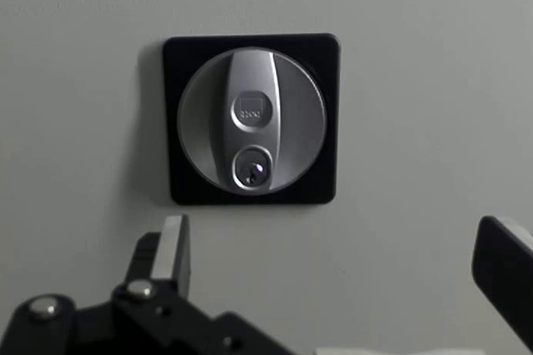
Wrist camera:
**How wide does the hand have to open to take the silver knob seen at (x=252, y=123)? [cm] Format: JSON**
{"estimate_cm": 7.8}

**will need to grip the black square plate seen at (x=325, y=192), how wide is it
[cm] Format: JSON**
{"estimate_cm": 9.3}

**How far does the camera sit from the raised bar seen at (x=252, y=69)? [cm] Format: JSON**
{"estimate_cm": 27.1}

**Quick one: depth of the keyhole seen at (x=252, y=170)? [cm] Format: JSON**
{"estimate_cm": 27.6}

**How far away does the silver knob seen at (x=252, y=123) sit from the point where this was shot? [cm] Format: JSON**
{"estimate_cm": 27.3}

